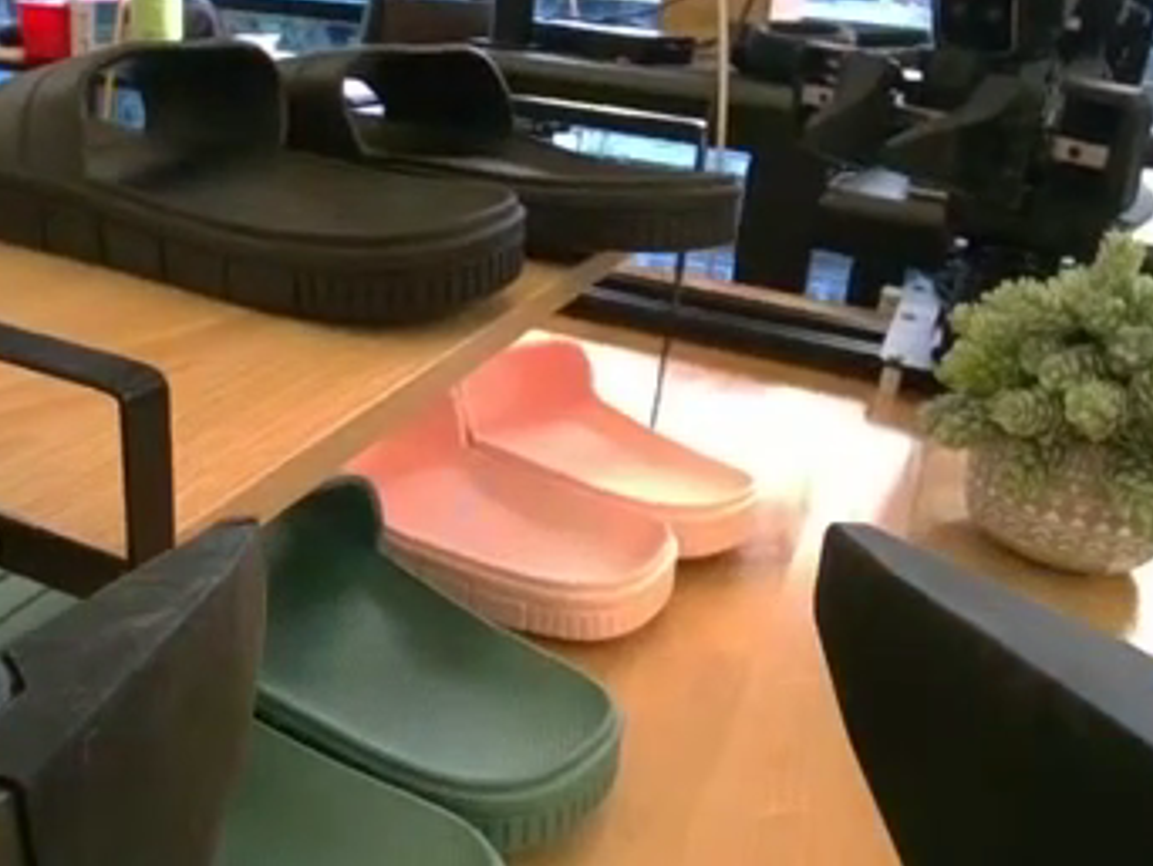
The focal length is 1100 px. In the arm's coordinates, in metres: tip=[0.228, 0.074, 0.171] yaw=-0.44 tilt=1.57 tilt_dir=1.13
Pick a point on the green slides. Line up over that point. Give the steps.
Green slides: pixel (372, 712)
Where the gripper would land: below the image
Error right in the image ≈ -0.022 m
Error up in the image ≈ 0.192 m
Image right, in the arm's axes = (cos(yaw), sin(yaw)) = (cos(-0.44), sin(-0.44)) = (0.905, -0.426)
Image up, in the arm's axes = (-sin(yaw), cos(yaw)) = (0.426, 0.905)
Move = error right * image right + error up * image up = -0.022 * (0.905, -0.426) + 0.192 * (0.426, 0.905) = (0.062, 0.183) m
Goal = tip + move = (0.228, 0.074) + (0.062, 0.183) = (0.290, 0.257) m
Distance to move = sqrt(0.062^2 + 0.183^2) = 0.193 m
Lined up to begin with (within 0.02 m)? 0.193 >= 0.02, so no
